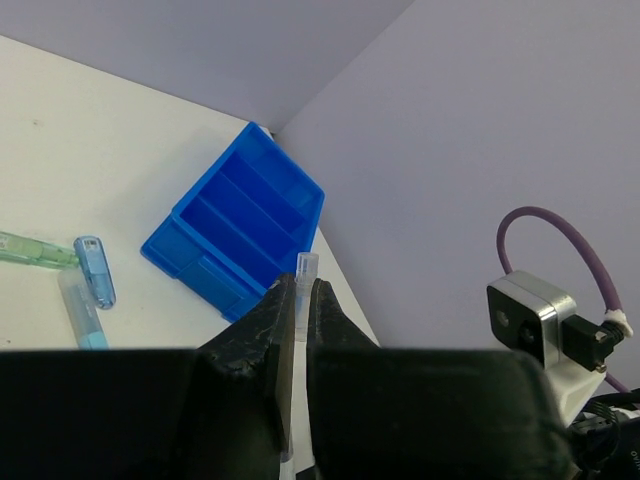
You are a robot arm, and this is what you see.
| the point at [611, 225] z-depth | 62.4cm |
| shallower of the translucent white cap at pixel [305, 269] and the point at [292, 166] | the translucent white cap at pixel [305, 269] |
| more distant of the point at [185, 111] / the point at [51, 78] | the point at [185, 111] |
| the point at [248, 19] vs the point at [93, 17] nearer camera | the point at [93, 17] |
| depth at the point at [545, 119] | 67.1cm |
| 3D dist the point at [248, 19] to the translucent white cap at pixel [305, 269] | 64.9cm |
